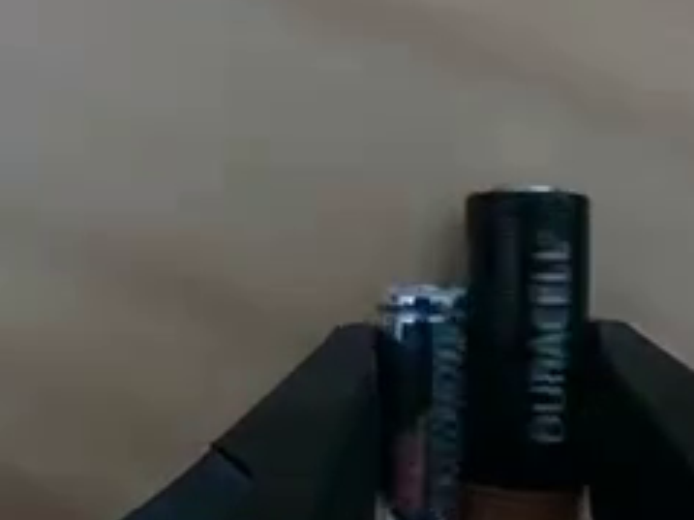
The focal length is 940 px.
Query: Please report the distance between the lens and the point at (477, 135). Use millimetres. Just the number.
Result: 114
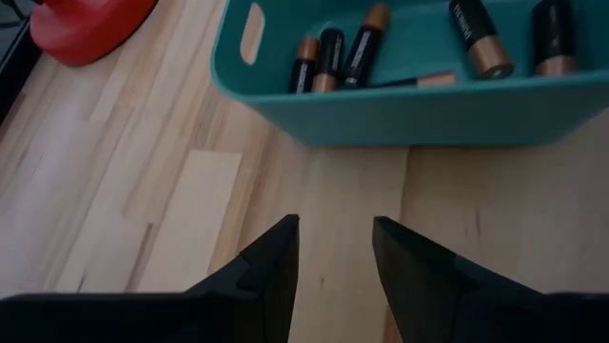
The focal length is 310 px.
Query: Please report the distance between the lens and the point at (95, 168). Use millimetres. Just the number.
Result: 230
